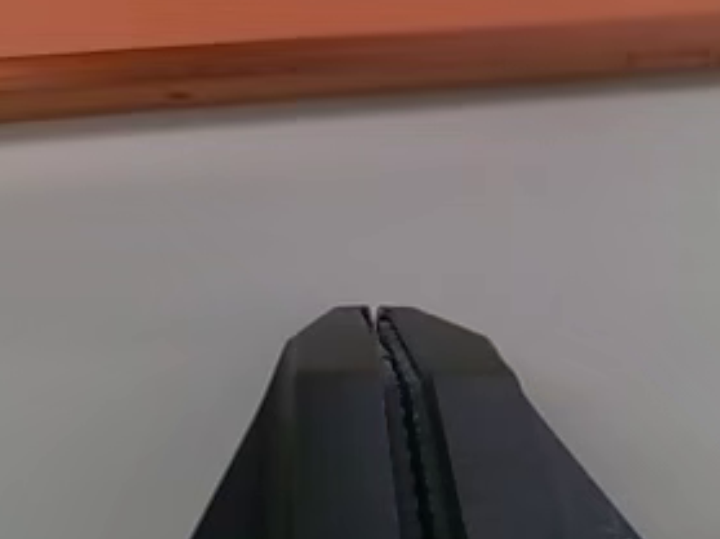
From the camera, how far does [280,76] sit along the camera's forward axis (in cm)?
11.6

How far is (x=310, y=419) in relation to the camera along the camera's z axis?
72 millimetres

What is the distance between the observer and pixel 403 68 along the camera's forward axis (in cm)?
12.0

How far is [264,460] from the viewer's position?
71 millimetres

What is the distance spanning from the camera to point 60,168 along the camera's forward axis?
0.11m

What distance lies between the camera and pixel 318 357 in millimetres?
80

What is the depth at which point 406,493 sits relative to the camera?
0.223 ft

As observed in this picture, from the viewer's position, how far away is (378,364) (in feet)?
0.26

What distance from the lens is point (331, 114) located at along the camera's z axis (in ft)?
0.39
